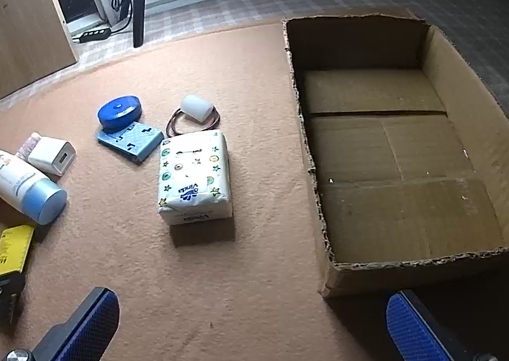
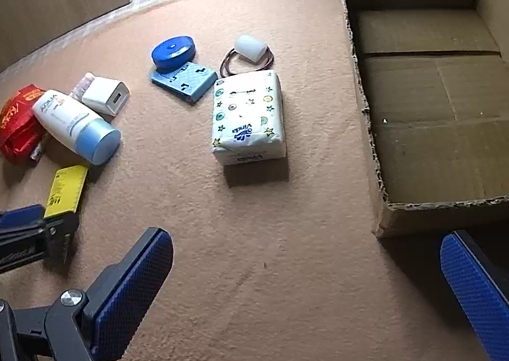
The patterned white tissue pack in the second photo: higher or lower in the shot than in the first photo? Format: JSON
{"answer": "higher"}
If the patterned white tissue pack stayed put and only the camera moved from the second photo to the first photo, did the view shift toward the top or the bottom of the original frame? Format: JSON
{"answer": "the top"}
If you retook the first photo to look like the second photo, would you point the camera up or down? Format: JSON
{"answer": "down"}
